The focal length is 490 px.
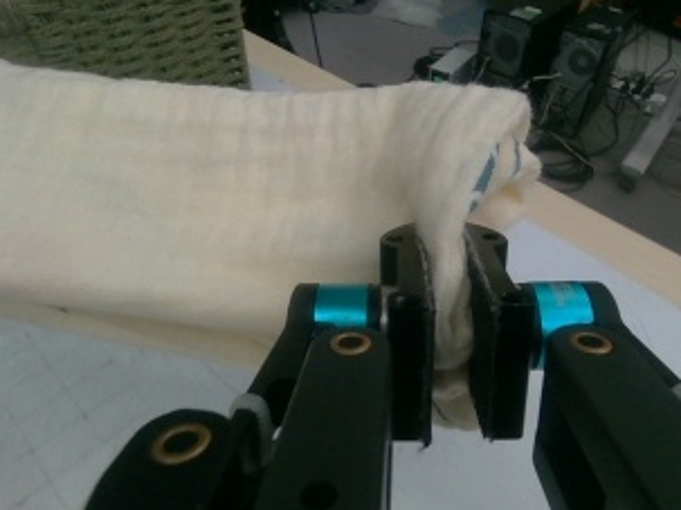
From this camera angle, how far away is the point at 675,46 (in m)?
2.140

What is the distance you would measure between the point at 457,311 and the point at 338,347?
0.031 meters

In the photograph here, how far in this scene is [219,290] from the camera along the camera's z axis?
133mm

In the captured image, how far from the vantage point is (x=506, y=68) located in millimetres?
1484

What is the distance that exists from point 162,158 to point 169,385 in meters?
0.154

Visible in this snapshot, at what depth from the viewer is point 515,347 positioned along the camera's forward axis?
75 mm

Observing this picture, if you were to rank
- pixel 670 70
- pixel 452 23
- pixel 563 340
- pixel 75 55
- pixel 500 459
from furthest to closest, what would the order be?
1. pixel 452 23
2. pixel 670 70
3. pixel 75 55
4. pixel 500 459
5. pixel 563 340

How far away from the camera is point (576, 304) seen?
3.01 inches

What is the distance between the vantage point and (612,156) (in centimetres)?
152.1

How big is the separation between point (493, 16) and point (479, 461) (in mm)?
1512

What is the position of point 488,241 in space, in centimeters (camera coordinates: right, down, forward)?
(3.0, -0.3, 9.8)

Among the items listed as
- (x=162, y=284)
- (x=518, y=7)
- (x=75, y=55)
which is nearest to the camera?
(x=162, y=284)

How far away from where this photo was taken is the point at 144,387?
258 millimetres

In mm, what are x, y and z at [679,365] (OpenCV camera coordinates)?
(192, 63, 258)

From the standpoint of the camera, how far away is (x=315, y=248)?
5.33 inches

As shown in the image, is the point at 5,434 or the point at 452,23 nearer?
the point at 5,434

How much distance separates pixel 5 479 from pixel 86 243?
0.158 m

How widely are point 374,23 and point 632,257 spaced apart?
2249 mm

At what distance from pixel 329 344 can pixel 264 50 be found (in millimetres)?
551

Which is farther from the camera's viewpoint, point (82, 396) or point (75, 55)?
point (75, 55)

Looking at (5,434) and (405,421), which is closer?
(405,421)

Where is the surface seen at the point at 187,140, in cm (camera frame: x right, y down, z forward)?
(-4.2, -3.2, 13.8)

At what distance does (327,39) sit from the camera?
2.165 m
